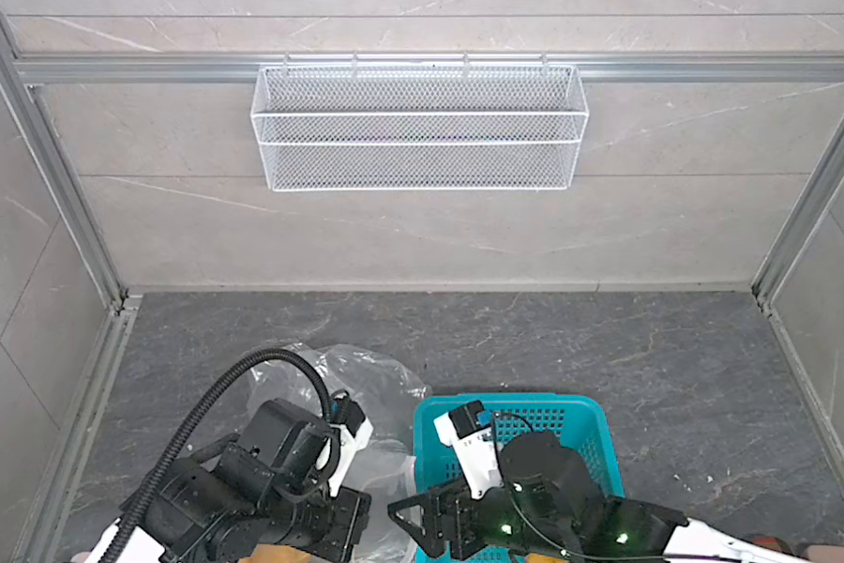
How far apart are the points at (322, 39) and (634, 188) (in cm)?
53.7
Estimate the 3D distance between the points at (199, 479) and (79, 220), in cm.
78.0
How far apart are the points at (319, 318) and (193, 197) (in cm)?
28.7
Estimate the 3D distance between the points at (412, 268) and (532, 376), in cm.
29.5
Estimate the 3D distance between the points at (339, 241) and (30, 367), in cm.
51.9
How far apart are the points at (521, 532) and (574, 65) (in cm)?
63.2
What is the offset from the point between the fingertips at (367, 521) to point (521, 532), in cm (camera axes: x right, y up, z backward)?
15.0, 1.2, 9.1
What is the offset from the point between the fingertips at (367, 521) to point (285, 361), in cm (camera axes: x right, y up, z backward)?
-6.1, 17.3, 14.4
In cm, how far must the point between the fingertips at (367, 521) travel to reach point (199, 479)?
26.5
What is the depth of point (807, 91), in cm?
98.4
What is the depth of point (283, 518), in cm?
57.5
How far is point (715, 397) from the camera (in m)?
1.094
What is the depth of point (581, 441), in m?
0.957
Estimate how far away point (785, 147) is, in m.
1.052
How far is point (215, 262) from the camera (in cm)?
122.5
